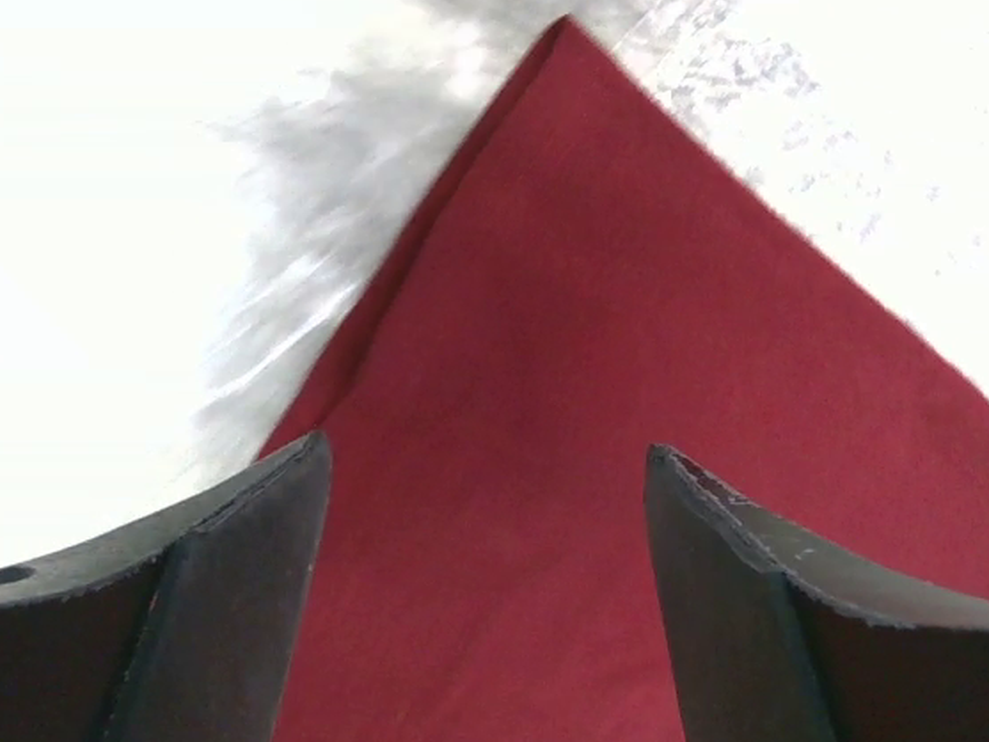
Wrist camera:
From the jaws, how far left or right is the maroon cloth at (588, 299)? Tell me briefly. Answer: 30 millimetres right, roughly.
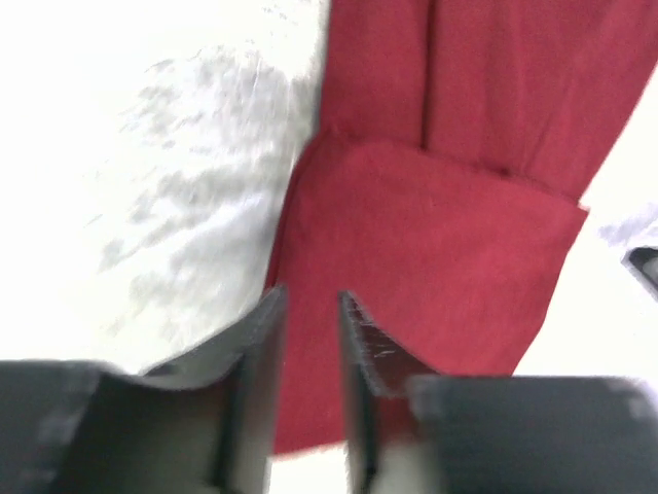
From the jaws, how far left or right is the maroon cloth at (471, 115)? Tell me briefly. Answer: 84 millimetres right, roughly.
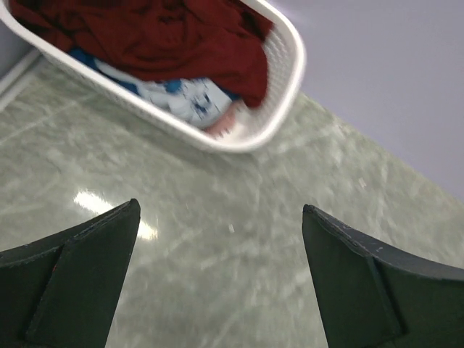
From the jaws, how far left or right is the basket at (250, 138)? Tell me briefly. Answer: 27 millimetres right, roughly.
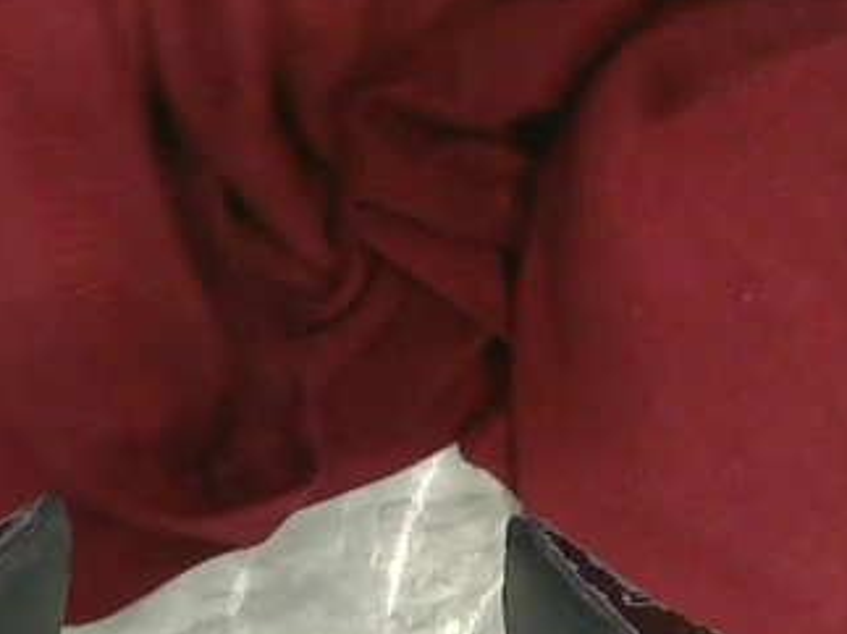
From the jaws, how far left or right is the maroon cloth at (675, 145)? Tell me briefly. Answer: 66 millimetres right, roughly.
